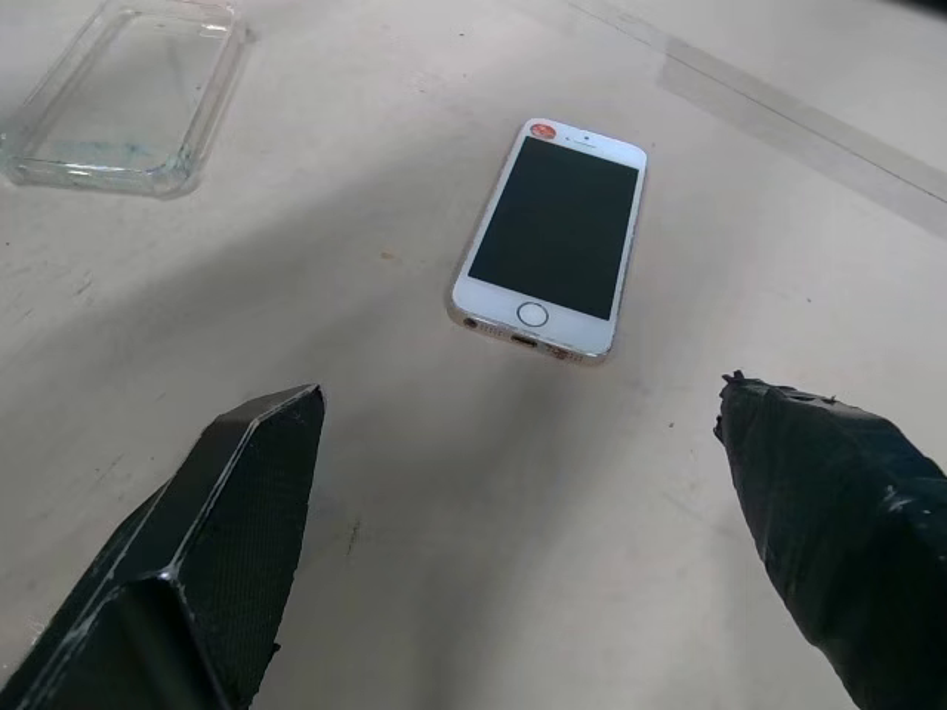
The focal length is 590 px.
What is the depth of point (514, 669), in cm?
13.3
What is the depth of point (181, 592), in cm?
5.7
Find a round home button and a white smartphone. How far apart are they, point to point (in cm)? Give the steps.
Round home button: pixel (530, 314), depth: about 19.5 cm
White smartphone: pixel (540, 277), depth: about 20.4 cm
Difference across the image: about 1.4 cm
Depth difference = 20.4 - 19.5 = 0.9 cm
Distance = sqrt(difference across the image^2 + depth difference^2) = sqrt(1.4^2 + 0.9^2) = 1.7 cm
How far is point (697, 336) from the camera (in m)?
0.20
